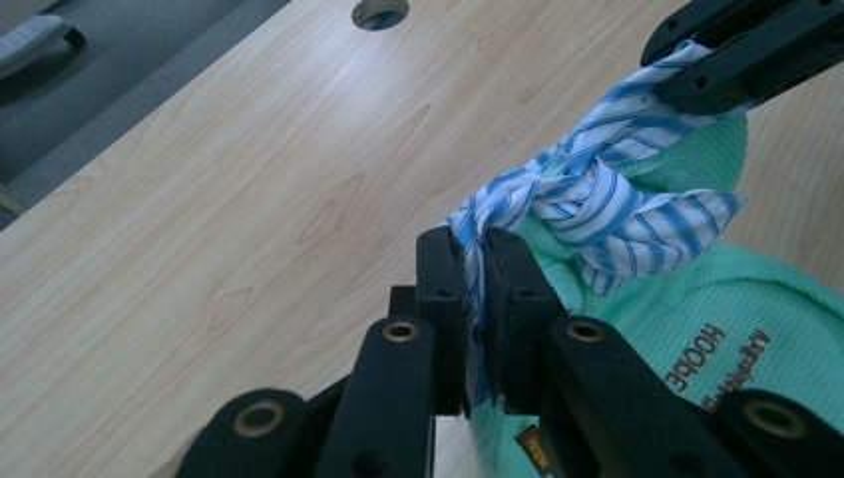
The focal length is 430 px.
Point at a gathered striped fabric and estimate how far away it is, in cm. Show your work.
Location: (633, 234)
Edge pixels: (542, 151), (626, 277)
Apparent span = sqrt((626 - 542)^2 + (277 - 151)^2) = 151 px
True span ≈ 4.0 cm
Distance = focal length * true span / apparent span = 430 * 4.0 / 151 = 11.4 cm
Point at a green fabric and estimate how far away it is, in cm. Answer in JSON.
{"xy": [731, 323], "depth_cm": 19.2}
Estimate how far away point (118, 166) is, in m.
0.315
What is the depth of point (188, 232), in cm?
27.9
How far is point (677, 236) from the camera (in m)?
0.108
